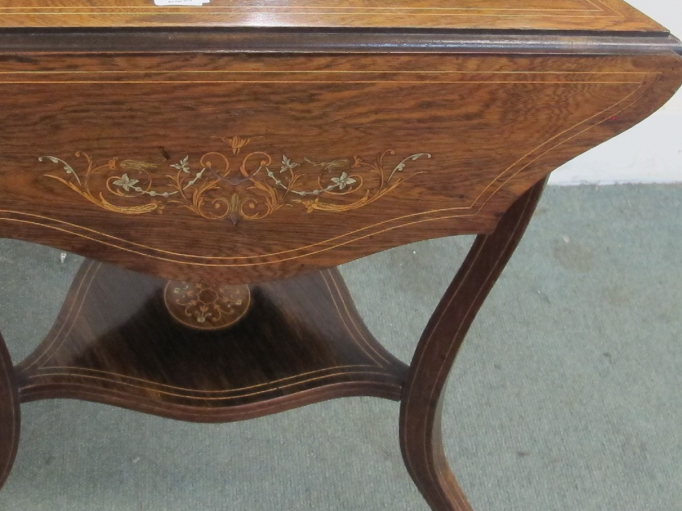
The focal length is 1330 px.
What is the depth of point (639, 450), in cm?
135.5
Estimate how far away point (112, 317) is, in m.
1.222
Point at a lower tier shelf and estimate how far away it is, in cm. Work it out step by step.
Pixel: (206, 357)
Edges: (27, 357), (407, 368)
Size in the image = sqrt((407 - 27)^2 + (368 - 357)^2) = 380 px
Real size: about 33.7 cm
Distance from the camera = focal length * real size / size in the image = 1330 * 33.7 / 380 = 118.0 cm
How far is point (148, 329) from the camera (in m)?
1.213
